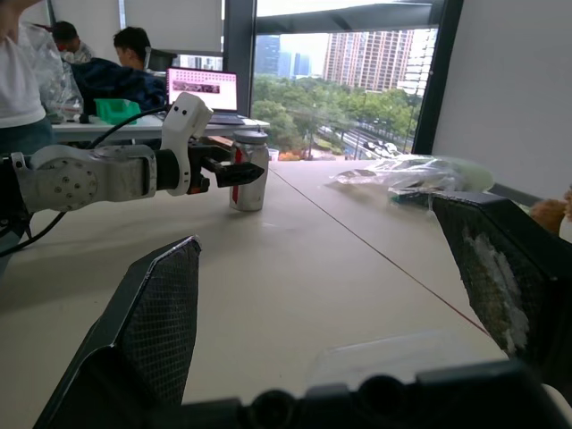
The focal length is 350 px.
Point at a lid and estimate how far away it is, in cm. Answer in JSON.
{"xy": [251, 138], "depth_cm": 47.2}
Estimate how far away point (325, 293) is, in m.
0.335
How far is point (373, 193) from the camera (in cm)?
65.2
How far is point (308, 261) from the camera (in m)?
0.390
